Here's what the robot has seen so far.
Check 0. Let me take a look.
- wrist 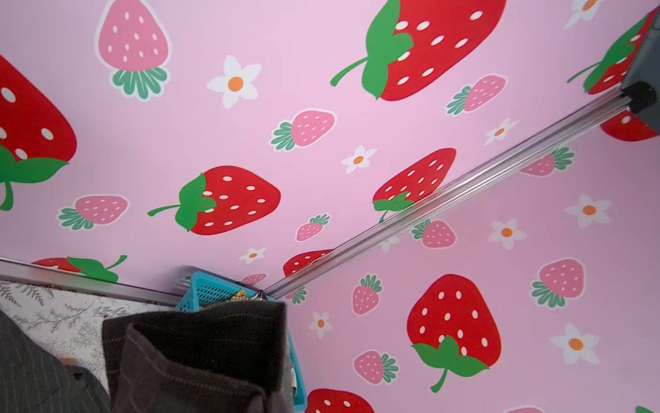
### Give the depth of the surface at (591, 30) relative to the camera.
about 58.1 centimetres

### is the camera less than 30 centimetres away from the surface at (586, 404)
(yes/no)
no

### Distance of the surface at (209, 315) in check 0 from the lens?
about 11.0 centimetres

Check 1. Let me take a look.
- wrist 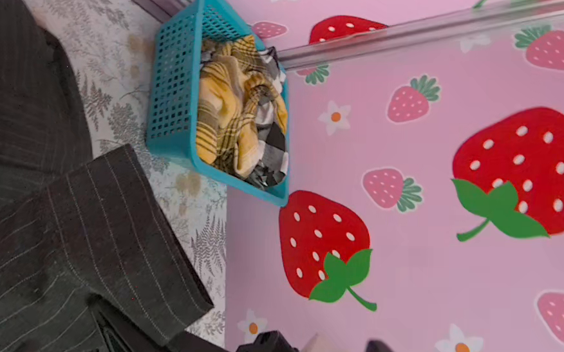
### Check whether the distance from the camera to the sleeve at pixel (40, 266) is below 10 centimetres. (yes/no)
no

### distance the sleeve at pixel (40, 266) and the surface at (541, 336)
about 69.3 centimetres

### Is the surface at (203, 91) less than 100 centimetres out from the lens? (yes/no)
yes

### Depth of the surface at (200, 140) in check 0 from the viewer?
about 41.2 centimetres

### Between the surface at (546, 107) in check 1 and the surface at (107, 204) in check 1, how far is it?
about 71.8 centimetres

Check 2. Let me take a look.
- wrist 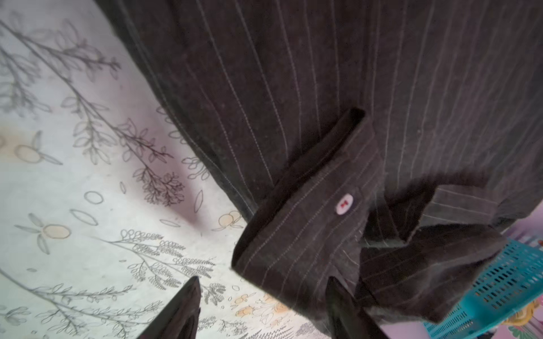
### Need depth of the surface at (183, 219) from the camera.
about 10.1 centimetres

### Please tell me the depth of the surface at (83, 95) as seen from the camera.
about 6.0 centimetres

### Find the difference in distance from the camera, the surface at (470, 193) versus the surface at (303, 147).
about 7.8 centimetres

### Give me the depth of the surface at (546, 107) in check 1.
about 72.9 centimetres

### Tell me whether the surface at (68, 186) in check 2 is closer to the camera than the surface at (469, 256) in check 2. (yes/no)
yes

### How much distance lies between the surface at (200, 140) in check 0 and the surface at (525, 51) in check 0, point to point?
about 48.9 centimetres

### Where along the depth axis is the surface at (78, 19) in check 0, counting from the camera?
about 25.7 centimetres

